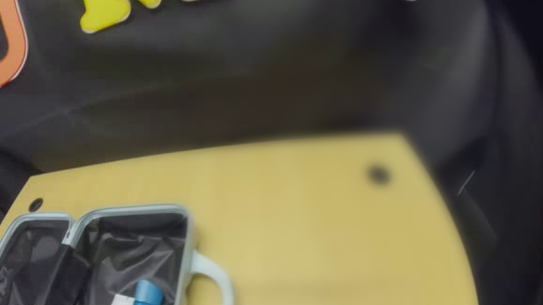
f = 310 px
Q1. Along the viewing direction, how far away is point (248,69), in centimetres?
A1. 54 cm

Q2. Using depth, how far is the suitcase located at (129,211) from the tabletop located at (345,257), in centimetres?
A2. 35 cm

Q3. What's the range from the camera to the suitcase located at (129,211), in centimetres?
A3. 43 cm

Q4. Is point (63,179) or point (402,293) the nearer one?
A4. Point (402,293)

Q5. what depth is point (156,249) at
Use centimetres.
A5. 40 cm

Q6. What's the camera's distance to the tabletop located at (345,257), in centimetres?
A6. 40 cm

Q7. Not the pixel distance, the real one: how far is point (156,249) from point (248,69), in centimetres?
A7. 39 cm

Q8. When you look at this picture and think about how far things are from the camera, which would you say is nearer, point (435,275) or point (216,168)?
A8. Point (435,275)

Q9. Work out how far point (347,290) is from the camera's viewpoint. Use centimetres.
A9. 35 cm

